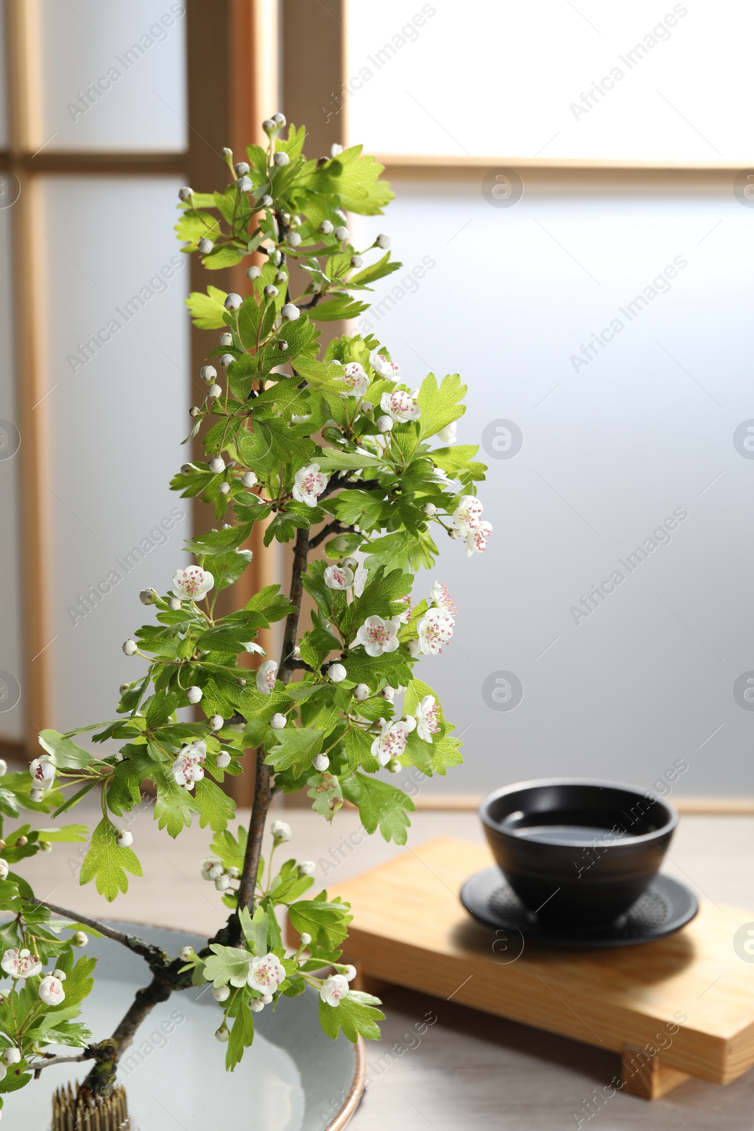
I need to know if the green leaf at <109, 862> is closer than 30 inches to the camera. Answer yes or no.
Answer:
yes
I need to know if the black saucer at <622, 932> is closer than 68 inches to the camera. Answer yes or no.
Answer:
yes
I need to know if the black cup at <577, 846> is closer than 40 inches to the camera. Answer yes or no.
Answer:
yes
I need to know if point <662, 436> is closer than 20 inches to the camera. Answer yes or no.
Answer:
no
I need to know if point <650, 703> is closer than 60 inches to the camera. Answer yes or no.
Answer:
yes
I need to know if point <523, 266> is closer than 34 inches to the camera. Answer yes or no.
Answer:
no
